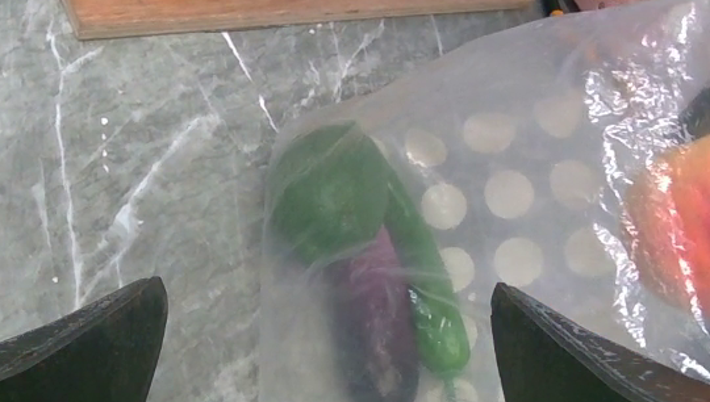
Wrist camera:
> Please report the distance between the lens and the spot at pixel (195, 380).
Approximately 28.7 cm.
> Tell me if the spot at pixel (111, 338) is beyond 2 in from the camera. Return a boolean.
True
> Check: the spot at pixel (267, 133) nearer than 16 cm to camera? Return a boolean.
False
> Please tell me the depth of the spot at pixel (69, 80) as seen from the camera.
Roughly 31.9 cm from the viewpoint.
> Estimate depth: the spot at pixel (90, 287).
Around 28.1 cm.
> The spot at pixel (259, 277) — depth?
Maybe 32.7 cm.
